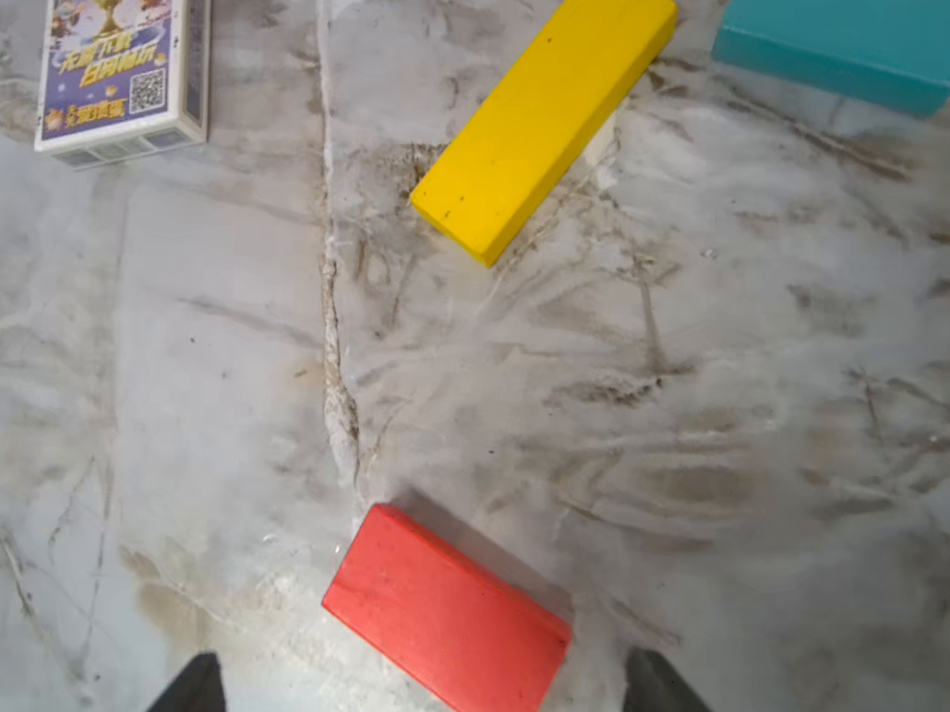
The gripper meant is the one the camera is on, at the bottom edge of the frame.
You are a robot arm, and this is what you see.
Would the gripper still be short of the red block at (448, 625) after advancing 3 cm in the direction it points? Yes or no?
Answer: Yes
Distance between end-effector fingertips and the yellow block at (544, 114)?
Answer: 14.5 cm
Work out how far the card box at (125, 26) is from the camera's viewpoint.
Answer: 22.7 cm
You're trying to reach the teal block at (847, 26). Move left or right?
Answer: Right
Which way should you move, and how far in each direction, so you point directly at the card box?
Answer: Left by 11.3 cm and up by 8.0 cm
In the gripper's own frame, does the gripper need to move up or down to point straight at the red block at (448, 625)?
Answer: Down
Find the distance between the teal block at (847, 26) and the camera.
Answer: 16.7 cm
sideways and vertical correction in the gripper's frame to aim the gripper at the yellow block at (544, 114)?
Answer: Right by 3.3 cm and up by 6.0 cm
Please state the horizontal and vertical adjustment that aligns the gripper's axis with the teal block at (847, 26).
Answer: Right by 11.2 cm and up by 8.2 cm
